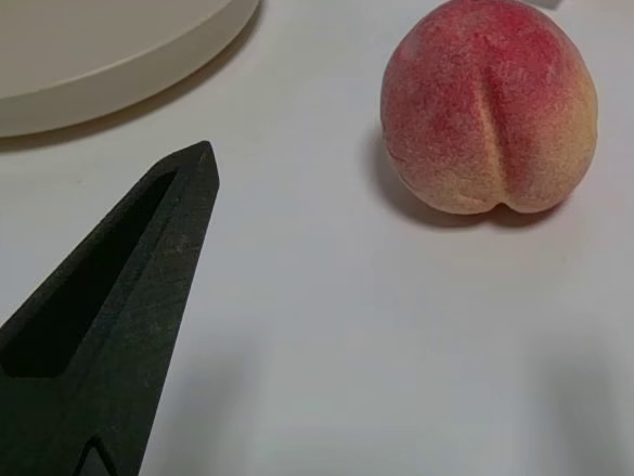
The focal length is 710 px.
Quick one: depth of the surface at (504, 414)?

Relative to the camera, the surface at (504, 414) sits at a depth of 0.197 meters.

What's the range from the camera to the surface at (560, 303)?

Seen from the camera, the surface at (560, 303) lies at a depth of 0.219 meters.

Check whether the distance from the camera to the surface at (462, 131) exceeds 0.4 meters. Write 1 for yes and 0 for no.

0

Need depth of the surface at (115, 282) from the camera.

From where the picture was taken, the surface at (115, 282) is about 0.100 meters away.

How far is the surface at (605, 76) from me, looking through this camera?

The distance from the camera to the surface at (605, 76) is 0.301 meters.

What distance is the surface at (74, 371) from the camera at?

From the lens, the surface at (74, 371) is about 0.085 meters away.

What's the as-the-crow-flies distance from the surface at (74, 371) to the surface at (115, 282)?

distance from the surface at (74, 371) to the surface at (115, 282) is roughly 0.017 meters

